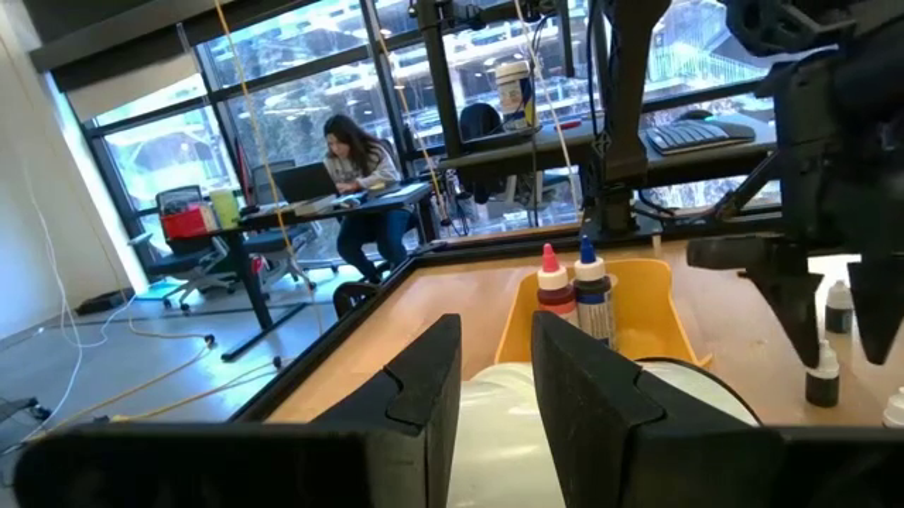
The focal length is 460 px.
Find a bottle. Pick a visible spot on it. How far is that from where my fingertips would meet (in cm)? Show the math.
Where the fingertips would meet: at (498, 338), depth ~ 11.0 cm
Bottle: at (591, 280), depth ~ 44.2 cm
Forward = object depth - fingertip depth = 44.2 - 11.0 = 33.2 cm
Right of the fingertips ~ 12.1 cm
Down from the fingertips ~ 0.2 cm
Total distance = sqrt(forward**2 + right**2 + down**2) = sqrt(33.2**2 + 12.1**2 + 0.2**2) = 35.3 cm
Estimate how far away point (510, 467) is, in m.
0.166
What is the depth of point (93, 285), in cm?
408.5
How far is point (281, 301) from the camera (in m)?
3.479
